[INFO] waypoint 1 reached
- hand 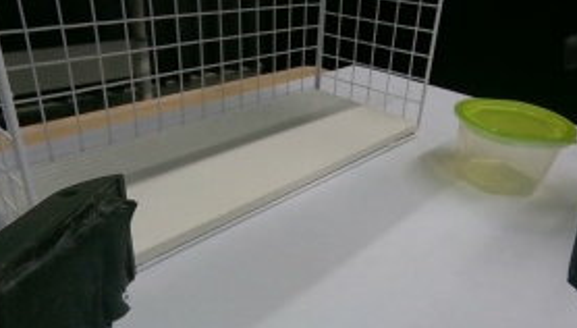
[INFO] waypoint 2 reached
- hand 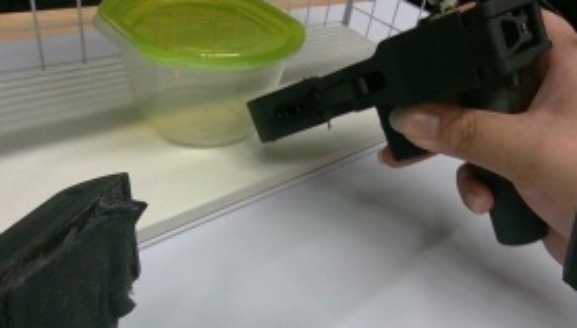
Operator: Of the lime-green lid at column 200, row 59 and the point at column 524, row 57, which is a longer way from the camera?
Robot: The lime-green lid at column 200, row 59, I'd say.
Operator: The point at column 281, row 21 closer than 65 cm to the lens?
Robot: Yes
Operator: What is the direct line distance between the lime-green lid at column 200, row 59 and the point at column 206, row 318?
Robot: 11.7 cm or so.
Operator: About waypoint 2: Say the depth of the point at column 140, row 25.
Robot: Around 24.0 cm.
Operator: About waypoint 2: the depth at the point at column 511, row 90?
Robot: 18.6 cm, roughly.
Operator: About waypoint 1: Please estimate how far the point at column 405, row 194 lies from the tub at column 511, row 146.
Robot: I'd say 9.5 cm.
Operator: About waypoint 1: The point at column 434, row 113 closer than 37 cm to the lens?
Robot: No
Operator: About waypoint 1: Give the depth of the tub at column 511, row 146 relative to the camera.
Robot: The camera is 36.3 cm from the tub at column 511, row 146.
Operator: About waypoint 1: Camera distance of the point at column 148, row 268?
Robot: Depth: 28.9 cm.
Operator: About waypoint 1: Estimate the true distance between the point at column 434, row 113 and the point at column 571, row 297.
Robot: It comes to 33.8 cm.
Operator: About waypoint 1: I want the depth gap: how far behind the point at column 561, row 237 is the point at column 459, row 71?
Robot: About 46.2 cm further away.
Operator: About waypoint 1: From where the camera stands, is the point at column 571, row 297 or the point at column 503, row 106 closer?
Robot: The point at column 571, row 297 is the nearer one.
